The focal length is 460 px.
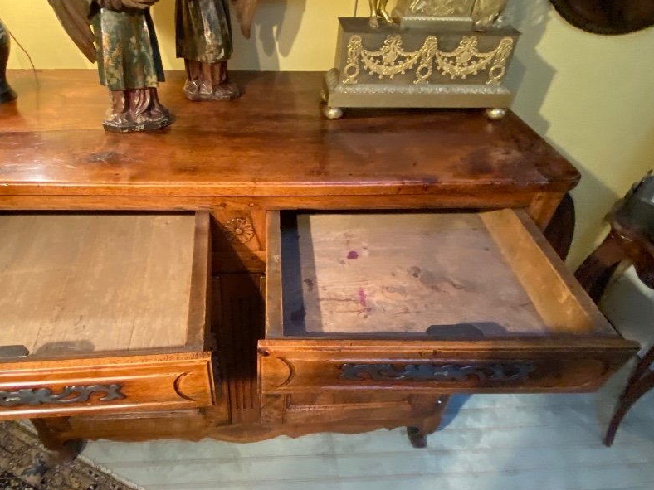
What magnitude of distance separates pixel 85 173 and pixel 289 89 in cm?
51

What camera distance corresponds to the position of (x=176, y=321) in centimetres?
67

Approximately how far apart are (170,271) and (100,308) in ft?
0.40

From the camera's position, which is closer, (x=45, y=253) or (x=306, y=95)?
(x=45, y=253)

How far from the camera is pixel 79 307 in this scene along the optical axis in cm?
67

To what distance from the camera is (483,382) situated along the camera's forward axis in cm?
65

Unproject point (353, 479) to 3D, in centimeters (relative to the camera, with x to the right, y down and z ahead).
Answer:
(6, 61, 118)

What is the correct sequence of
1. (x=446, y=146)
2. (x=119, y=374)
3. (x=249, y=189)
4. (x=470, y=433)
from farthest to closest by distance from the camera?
(x=470, y=433)
(x=446, y=146)
(x=249, y=189)
(x=119, y=374)

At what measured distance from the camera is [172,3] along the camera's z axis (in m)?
1.01

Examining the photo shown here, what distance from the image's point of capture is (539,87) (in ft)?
4.23

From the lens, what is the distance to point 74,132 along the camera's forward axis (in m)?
0.80

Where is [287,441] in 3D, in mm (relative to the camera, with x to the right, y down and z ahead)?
(-113, 539, 1239)

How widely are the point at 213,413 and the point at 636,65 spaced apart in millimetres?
1371

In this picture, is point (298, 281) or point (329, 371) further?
point (298, 281)

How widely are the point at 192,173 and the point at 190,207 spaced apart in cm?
6

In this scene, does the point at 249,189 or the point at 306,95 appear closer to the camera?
the point at 249,189

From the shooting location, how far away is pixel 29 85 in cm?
95

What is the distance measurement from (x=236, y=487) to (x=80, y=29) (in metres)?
1.06

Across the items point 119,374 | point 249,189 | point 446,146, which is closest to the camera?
point 119,374

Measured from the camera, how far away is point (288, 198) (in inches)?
30.0

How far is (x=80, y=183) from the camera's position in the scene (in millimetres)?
682

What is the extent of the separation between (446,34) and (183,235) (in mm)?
602

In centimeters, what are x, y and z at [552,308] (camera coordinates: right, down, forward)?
(33, 10, 74)
